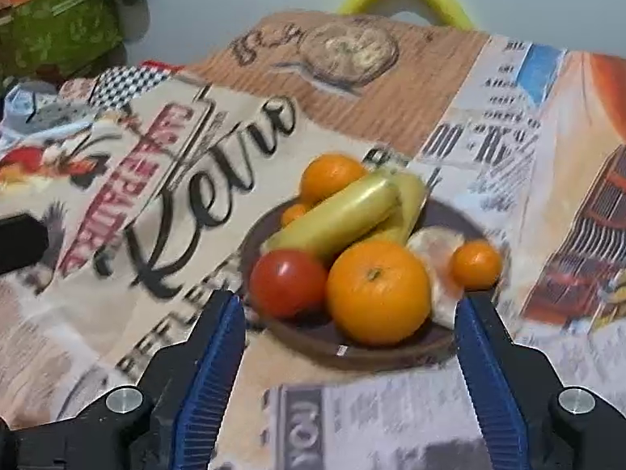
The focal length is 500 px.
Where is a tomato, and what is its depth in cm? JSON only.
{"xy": [286, 281], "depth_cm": 30.7}
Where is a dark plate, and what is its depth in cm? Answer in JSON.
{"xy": [318, 339], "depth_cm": 30.9}
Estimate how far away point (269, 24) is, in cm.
67.2
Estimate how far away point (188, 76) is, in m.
0.60
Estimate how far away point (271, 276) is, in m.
0.31
